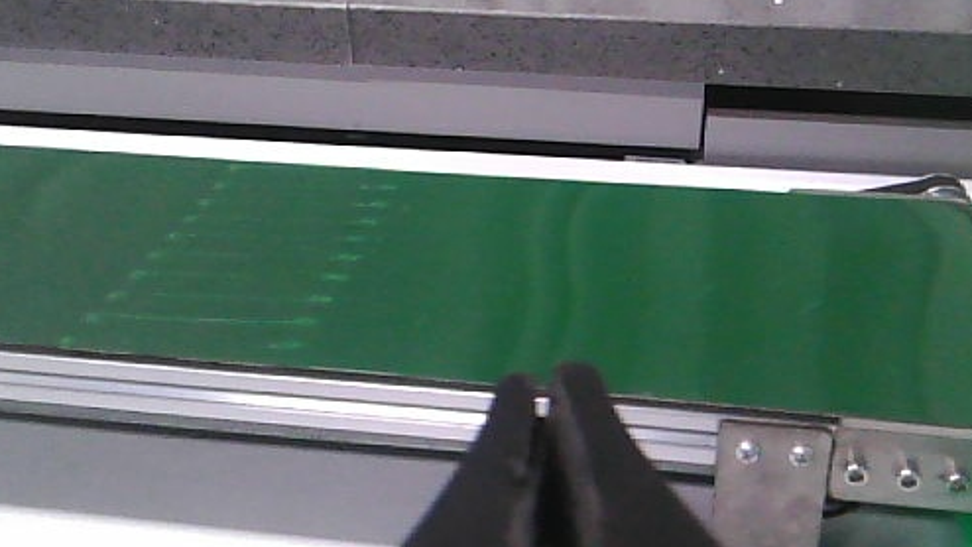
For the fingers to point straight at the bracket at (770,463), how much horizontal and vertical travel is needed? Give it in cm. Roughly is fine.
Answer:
right: 7, down: 12
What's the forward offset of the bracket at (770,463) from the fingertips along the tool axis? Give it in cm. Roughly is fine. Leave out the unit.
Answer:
15
